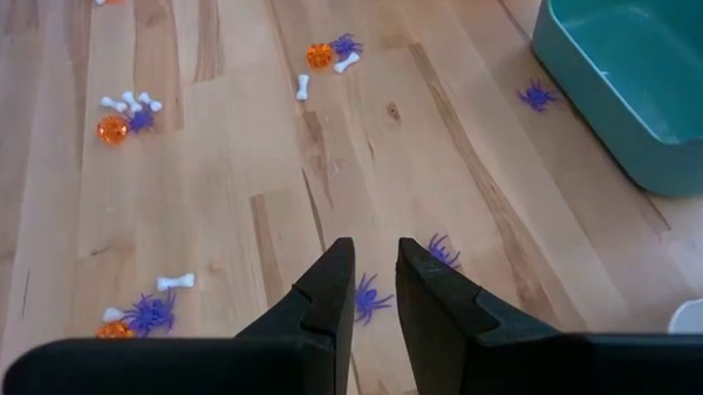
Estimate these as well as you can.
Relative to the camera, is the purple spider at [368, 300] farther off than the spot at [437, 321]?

Yes

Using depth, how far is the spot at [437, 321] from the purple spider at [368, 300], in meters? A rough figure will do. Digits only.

0.18

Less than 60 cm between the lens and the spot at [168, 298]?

Yes

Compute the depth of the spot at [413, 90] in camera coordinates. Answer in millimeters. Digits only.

320

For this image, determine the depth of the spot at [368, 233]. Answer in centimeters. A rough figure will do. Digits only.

27

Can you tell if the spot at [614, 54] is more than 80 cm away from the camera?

No

